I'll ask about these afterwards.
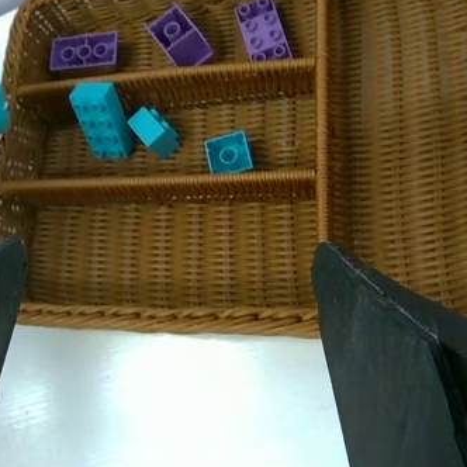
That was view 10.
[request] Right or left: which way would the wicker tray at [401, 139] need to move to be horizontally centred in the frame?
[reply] Left.
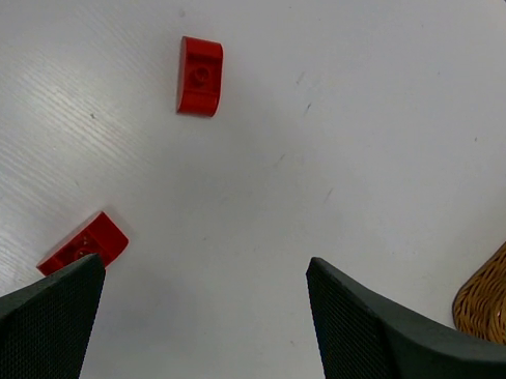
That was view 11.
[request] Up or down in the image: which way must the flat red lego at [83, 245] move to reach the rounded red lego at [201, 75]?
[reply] Up.
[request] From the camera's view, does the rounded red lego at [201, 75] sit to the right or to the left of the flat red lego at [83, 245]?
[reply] Right.
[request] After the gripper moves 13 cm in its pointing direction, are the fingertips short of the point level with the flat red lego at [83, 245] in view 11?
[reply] No.
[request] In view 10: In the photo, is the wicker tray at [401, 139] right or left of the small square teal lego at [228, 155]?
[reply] Right.
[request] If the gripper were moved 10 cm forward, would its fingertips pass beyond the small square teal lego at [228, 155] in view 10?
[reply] No.
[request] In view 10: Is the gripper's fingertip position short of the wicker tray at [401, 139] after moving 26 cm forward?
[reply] No.
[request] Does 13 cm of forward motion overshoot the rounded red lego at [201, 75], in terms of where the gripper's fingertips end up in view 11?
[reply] No.
